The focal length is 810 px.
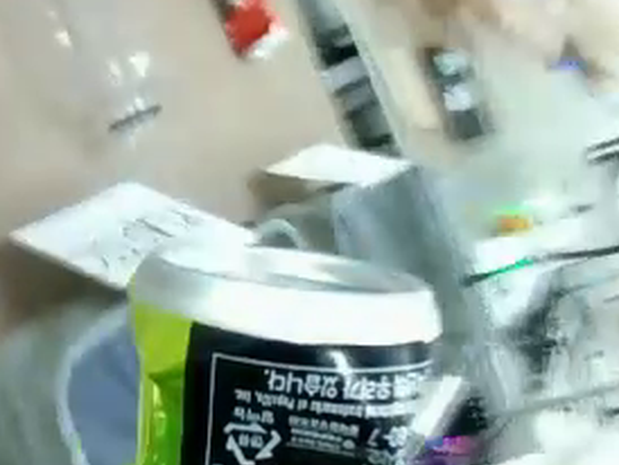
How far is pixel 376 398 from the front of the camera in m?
0.109

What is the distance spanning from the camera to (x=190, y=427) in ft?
0.358

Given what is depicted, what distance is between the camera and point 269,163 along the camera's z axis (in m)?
0.832

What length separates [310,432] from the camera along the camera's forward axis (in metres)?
0.108

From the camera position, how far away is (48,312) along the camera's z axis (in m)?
0.487

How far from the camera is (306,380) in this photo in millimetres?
108

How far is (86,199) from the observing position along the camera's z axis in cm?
55.8

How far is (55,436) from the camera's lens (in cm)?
33.6
